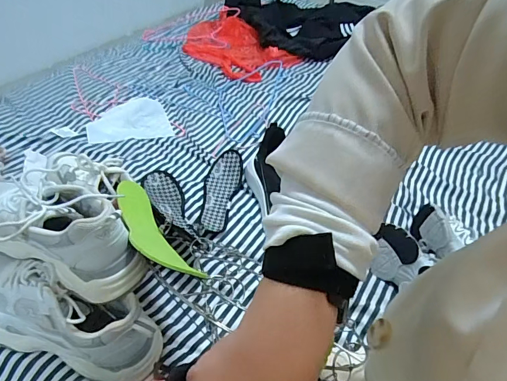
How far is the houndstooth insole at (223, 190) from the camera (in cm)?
76.0
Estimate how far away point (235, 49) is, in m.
1.16
